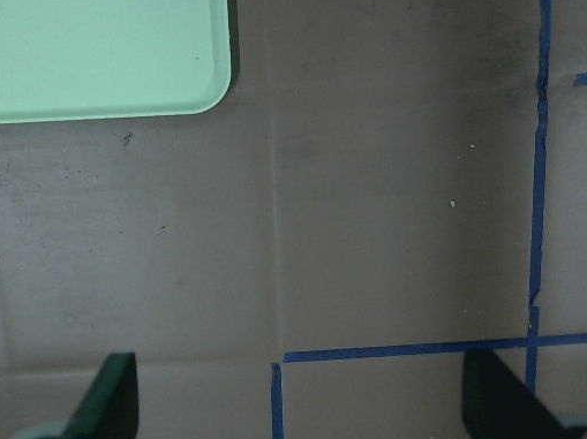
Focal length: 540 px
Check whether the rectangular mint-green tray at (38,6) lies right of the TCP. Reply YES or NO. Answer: NO
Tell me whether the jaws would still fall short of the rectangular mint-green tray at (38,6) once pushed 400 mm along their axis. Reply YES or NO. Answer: NO
